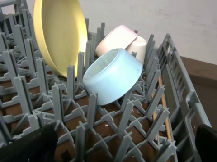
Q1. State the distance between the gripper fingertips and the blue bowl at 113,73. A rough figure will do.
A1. I'd put it at 14 centimeters.

